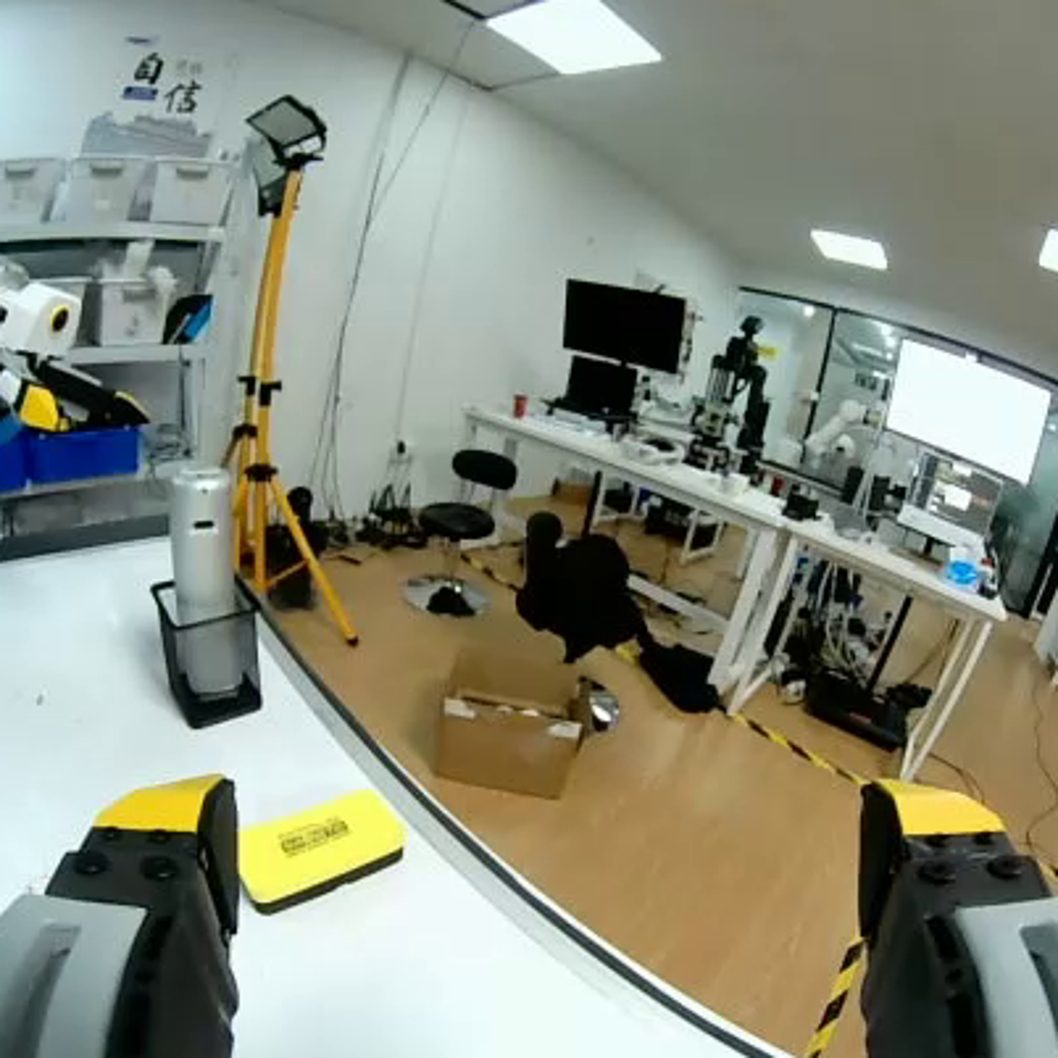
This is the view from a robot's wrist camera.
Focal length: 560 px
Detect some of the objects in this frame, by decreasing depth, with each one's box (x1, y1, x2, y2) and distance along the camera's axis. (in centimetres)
1. black monitor: [563, 279, 687, 374]; 234.8 cm
2. black stool: [405, 450, 516, 616]; 226.8 cm
3. yellow tripod: [226, 166, 358, 645]; 168.1 cm
4. white storage bin: [92, 279, 171, 345]; 130.8 cm
5. cardboard box: [434, 650, 587, 797]; 129.5 cm
6. white storage bin: [150, 158, 232, 226]; 126.4 cm
7. black mesh pen holder: [150, 576, 263, 729]; 36.5 cm

